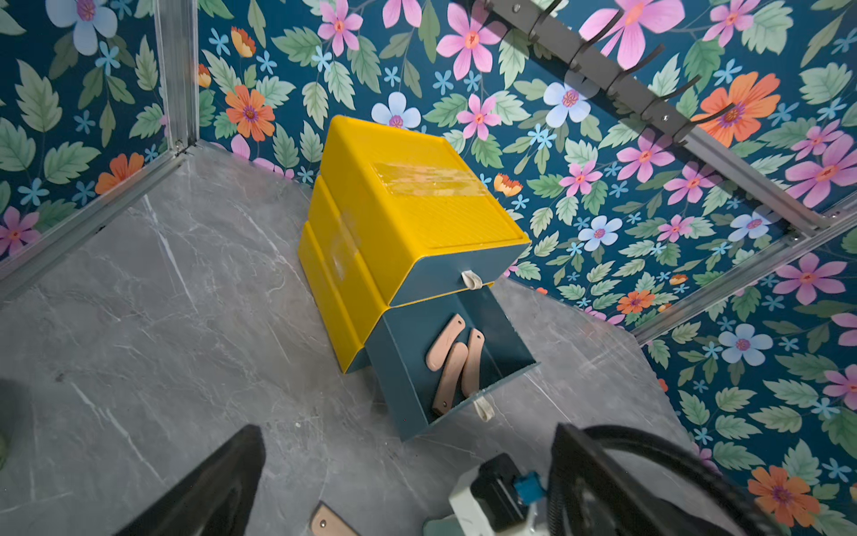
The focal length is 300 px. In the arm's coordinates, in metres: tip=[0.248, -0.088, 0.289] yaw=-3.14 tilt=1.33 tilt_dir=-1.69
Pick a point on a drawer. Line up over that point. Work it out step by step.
Drawer: at (403, 371)
Where the gripper would land: below the image
Error right in the image ≈ 0.061 m
Error up in the image ≈ 0.114 m
Image right, in the arm's axes = (cos(yaw), sin(yaw)) = (cos(-3.14), sin(-3.14)) = (-1.000, -0.002)
Image up, in the arm's axes = (-sin(yaw), cos(yaw)) = (0.002, -1.000)
Move = error right · image right + error up · image up = 0.061 · (-1.000, -0.002) + 0.114 · (0.002, -1.000) = (-0.061, -0.114) m
Target = tip + move = (0.248, -0.088) + (-0.061, -0.114) = (0.187, -0.202) m
Length of the move = √((-0.061)² + (-0.114)²) = 0.129 m
Lined up before moving (within 0.02 m)? 0.129 ≥ 0.02, so no
